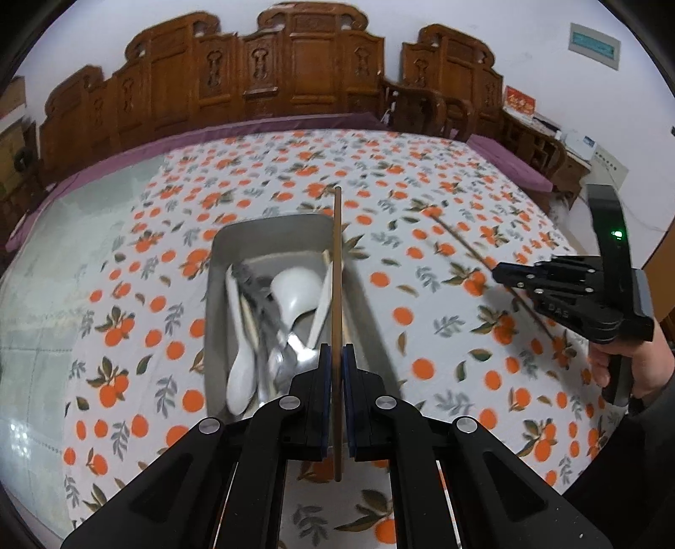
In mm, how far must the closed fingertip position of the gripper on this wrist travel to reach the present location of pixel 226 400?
102

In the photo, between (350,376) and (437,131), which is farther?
(437,131)

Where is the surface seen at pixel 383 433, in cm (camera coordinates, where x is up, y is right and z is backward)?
(-4.2, 1.4, -6.6)

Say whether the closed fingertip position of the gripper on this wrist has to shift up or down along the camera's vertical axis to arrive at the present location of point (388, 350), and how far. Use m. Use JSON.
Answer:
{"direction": "down", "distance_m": 0.022}

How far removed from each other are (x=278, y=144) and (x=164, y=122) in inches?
36.73

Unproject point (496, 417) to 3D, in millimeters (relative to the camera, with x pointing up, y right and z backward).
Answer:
(-120, 147, -185)

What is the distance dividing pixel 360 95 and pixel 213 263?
1.234 m

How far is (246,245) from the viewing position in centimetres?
26.1

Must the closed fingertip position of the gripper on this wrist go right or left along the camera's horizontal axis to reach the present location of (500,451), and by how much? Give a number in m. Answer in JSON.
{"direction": "right", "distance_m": 0.043}

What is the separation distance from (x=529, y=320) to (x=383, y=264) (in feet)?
0.658

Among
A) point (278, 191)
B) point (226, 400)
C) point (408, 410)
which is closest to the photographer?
point (408, 410)

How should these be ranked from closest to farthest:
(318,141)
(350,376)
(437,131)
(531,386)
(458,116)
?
(350,376) → (531,386) → (318,141) → (437,131) → (458,116)

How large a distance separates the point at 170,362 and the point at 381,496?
8.35 inches

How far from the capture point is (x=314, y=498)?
5.62 inches

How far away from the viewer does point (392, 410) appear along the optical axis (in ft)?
0.234

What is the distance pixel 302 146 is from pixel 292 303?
1.366ft

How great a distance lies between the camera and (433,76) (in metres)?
0.976

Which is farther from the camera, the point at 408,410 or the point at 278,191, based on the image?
the point at 278,191

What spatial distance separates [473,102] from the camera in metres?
1.072

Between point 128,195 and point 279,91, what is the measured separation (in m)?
0.926

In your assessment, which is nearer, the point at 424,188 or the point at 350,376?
the point at 350,376

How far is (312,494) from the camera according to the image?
14.5 cm

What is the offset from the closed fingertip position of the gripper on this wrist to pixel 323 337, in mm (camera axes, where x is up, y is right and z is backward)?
(-9, -11, -95)

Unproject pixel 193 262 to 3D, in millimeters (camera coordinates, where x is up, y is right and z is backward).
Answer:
(30, -170, -274)

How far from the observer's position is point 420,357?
8.77 inches

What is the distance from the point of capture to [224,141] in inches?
20.57

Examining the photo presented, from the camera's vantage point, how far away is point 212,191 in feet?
1.218
